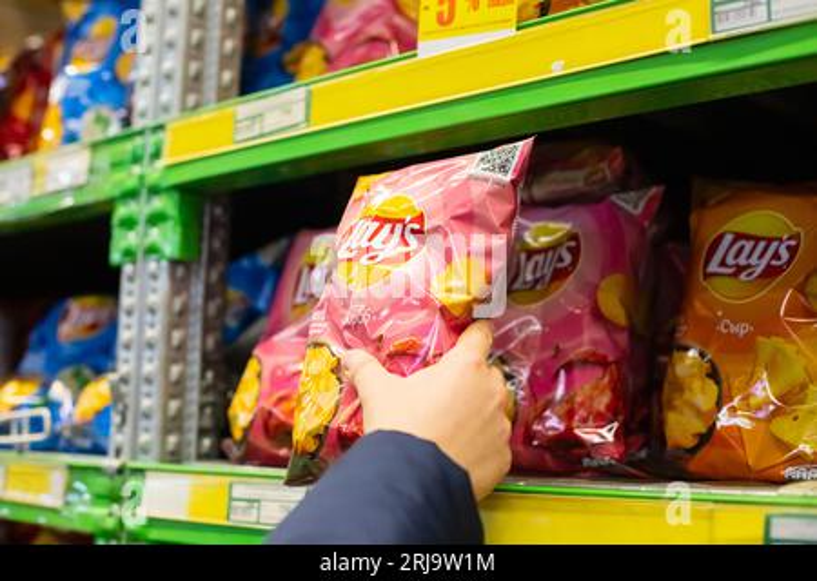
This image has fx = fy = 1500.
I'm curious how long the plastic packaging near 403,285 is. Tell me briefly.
0.311 m or so.
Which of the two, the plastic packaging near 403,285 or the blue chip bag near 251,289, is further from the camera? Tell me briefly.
The blue chip bag is further.
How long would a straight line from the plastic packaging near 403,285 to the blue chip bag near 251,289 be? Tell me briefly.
About 0.515 m apart.
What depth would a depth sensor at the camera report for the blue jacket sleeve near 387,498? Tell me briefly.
0.954 m.
